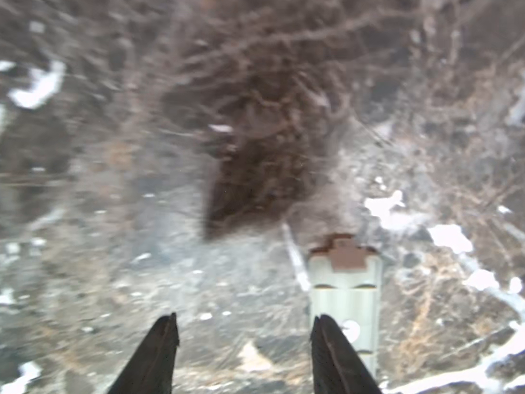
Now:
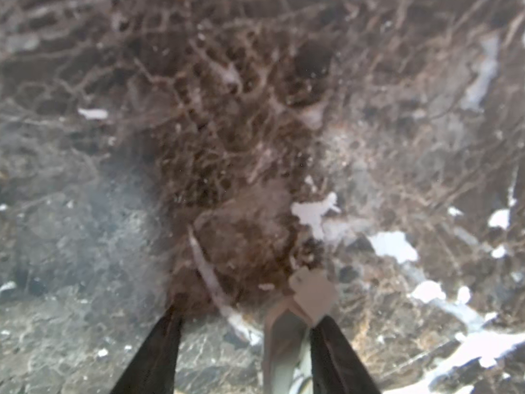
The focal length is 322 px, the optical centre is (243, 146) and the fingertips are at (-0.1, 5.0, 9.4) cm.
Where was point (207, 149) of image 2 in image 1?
[301, 154]
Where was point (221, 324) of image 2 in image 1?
[302, 298]
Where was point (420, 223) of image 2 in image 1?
[474, 218]
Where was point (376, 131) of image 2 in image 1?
[435, 142]
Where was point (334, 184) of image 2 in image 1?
[400, 183]
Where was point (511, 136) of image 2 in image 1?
out of view
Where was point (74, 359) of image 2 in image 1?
[184, 320]
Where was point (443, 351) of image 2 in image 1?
[498, 337]
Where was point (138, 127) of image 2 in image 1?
[252, 138]
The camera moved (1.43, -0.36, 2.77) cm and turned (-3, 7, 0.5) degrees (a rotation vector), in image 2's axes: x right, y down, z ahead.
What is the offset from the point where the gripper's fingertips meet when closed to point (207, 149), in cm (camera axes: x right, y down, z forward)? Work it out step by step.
Same point in image 1: (301, 154)
Lens distortion: small
Corrected for the turn = (301, 154) rotated by (3, -7, -0.5) degrees = (261, 137)
Shift in x = 261 − 207 = 54 px
Pixels from centre = 261 − 243 = 18 px
Depth = (focal length × move right − pixels from centre × move ahead) ÷ shift = (322 × 1.43 − 18 × 2.77) ÷ 54 = (460.46 − 49.86) ÷ 54 = 410.6 ÷ 54 = 7.6 cm
Right of the camera = (x − centre x) × depth ÷ focal length = (207 − 243) × 7.6 ÷ 322 = -0.8 cm
Down from the camera = (y − centre y) × depth ÷ focal length = (149 − 146) × 7.6 ÷ 322 = 0.1 cm
From the fingertips = (right, down, depth) − fingertips = (-0.8, 0.1, 7.6) − (-0.1, 5.0, 9.4) = (-0.7, -4.9, -1.8) cm
Between the fingers? no
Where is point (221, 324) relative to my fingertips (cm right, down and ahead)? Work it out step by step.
Same point in image 1: (302, 298)
Lens distortion: small
Corrected for the turn = (302, 298) rotated by (3, -7, -0.5) degrees = (262, 275)
Shift in y = 275 − 324 = -49 px
Pixels from centre = 275 − 146 = 129 px
Depth = (focal length × move down − pixels from centre × move ahead) ÷ shift = (322 × (-0.36) − 129 × 2.77) ÷ (-49) = (-115.92 − 357.33) ÷ (-49) = -473.25 ÷ (-49) = 9.7 cm
Right of the camera ≈ -0.6 cm
Down from the camera ≈ 5.0 cm
From the fingertips = (right, down, depth) − fingertips = (-0.6, 5.0, 9.7) − (-0.1, 5.0, 9.4) = (-0.5, 0.0, 0.3) cm
Between the fingers? yes
